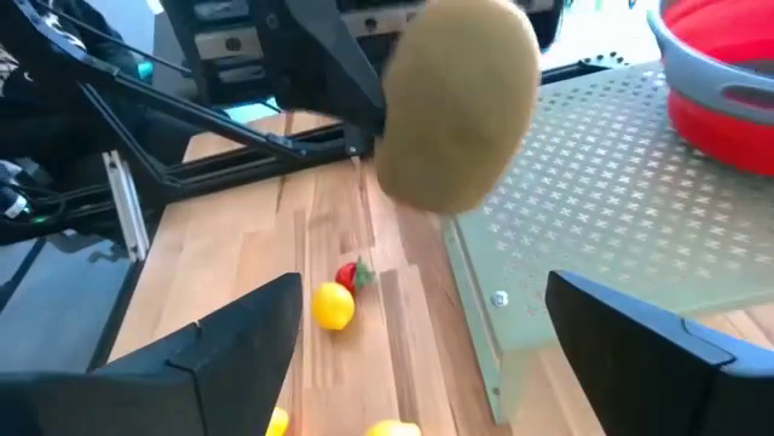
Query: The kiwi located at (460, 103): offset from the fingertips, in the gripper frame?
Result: Right 0.3 in; up 1.8 in; forward 0.9 in.
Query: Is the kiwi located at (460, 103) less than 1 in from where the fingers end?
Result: No.
